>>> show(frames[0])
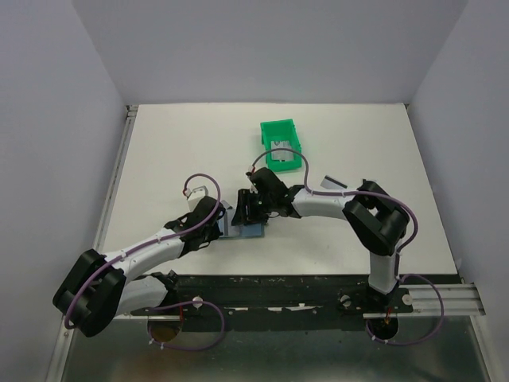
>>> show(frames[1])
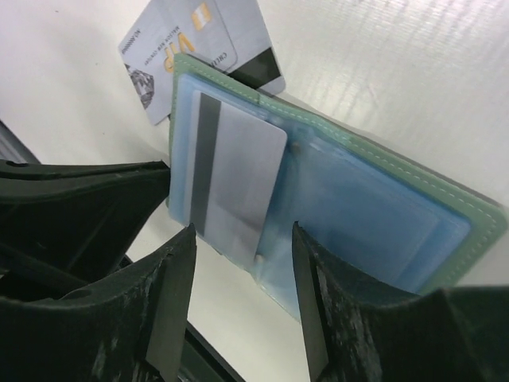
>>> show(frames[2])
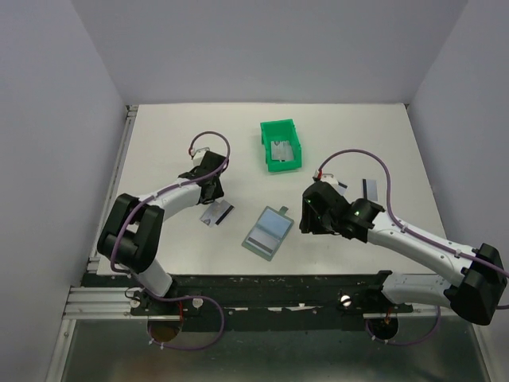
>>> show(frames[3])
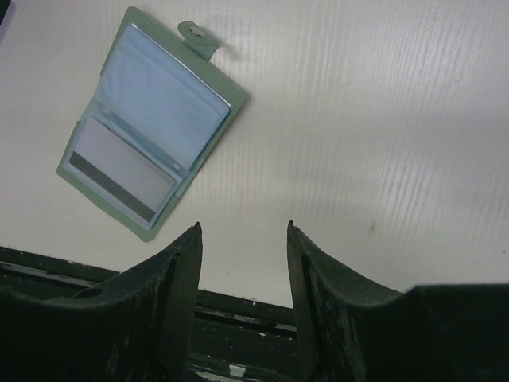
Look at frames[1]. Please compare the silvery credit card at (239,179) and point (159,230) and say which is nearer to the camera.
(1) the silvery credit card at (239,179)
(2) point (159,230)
(1)
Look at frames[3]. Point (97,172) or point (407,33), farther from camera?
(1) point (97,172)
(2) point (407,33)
(1)
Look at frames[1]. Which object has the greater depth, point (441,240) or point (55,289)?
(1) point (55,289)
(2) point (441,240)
(1)
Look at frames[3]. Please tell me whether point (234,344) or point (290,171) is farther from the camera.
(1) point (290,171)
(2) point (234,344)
(2)
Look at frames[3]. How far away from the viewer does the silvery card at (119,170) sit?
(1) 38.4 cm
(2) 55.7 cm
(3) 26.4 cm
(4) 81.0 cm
(3)
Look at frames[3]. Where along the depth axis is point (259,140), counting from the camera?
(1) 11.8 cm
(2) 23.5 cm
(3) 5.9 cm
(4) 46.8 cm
(2)
